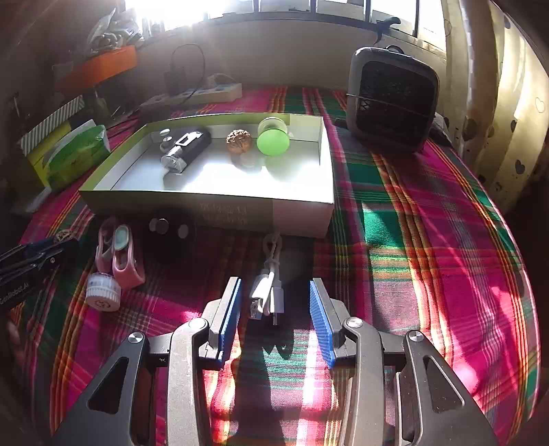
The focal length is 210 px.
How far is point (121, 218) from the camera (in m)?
0.162
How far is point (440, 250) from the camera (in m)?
0.136
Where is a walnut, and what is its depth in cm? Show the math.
Position in the image: (239, 140)
Endpoints: (227, 145), (251, 137)
Size in the image = sqrt((251 - 227)^2 + (145 - 137)^2) = 25 px
Actual size ≈ 2.6 cm
Distance from the camera = focal length * actual size / size in the image = 210 * 2.6 / 25 = 21.8 cm
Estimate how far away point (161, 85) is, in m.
0.444
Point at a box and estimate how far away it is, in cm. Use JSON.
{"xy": [243, 202], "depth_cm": 12.7}
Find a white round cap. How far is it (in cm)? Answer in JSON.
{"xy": [103, 290], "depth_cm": 9.7}
